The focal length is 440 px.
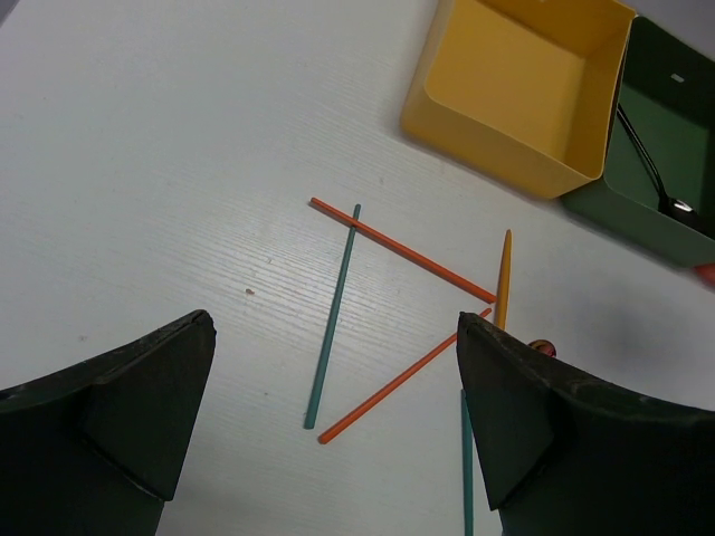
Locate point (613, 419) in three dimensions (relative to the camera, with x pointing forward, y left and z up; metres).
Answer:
(0.061, -0.037, -0.021)

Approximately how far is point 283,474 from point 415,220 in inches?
9.24

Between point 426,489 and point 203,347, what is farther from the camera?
point 426,489

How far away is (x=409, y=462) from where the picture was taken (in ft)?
1.153

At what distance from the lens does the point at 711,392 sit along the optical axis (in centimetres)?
45.0

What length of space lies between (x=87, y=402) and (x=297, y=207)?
0.299 meters

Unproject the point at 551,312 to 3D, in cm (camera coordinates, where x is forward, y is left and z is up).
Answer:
(41.5, -19.2, -3.8)

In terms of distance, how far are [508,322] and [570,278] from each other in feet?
0.281

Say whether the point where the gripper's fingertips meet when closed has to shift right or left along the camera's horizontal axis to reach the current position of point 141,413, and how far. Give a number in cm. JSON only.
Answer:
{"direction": "left", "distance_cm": 4.2}

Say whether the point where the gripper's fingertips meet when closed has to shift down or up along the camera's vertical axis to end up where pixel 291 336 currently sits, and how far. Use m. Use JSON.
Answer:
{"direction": "down", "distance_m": 0.034}

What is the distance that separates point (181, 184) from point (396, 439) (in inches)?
10.46

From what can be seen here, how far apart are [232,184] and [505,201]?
25.5 cm

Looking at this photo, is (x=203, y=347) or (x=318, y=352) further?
(x=318, y=352)

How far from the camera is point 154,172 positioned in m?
0.342

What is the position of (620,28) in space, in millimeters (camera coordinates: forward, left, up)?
(444, -278, 250)

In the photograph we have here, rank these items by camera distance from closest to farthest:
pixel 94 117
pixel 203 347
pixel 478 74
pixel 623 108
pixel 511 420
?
1. pixel 511 420
2. pixel 203 347
3. pixel 94 117
4. pixel 478 74
5. pixel 623 108

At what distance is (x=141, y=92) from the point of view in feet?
1.155

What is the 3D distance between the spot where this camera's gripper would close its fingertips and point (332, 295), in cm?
21.1

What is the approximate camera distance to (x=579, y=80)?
1.553 ft

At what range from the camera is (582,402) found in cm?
7.3

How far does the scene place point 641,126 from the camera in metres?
0.495

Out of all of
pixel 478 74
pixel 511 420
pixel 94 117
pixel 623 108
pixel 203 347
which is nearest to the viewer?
pixel 511 420

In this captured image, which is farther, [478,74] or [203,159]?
[478,74]

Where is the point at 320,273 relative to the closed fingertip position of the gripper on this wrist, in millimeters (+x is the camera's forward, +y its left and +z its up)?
(212, 19, 16)

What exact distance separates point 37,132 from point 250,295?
201 millimetres

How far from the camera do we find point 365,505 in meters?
0.337

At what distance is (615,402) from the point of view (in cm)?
7.3
